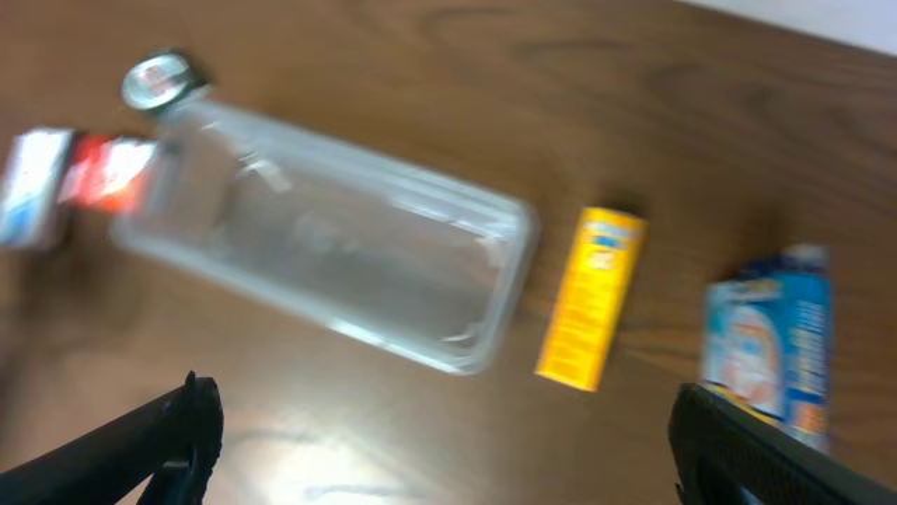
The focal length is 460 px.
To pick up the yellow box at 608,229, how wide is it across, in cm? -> 4.6 cm.
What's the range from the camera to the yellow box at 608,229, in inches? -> 14.3 in.
